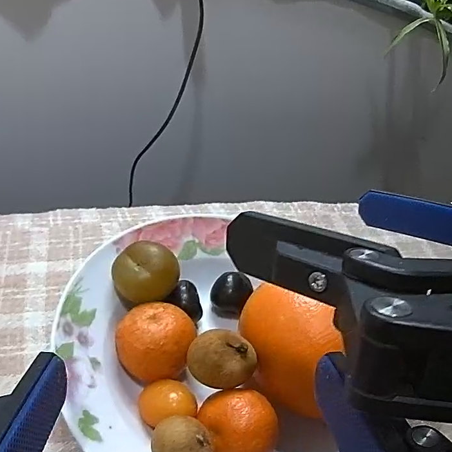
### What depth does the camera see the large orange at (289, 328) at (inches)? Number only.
6.6

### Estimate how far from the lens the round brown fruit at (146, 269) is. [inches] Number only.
7.6

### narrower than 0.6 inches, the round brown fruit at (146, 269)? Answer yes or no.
no

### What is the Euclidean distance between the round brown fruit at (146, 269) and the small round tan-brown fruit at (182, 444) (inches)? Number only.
3.4

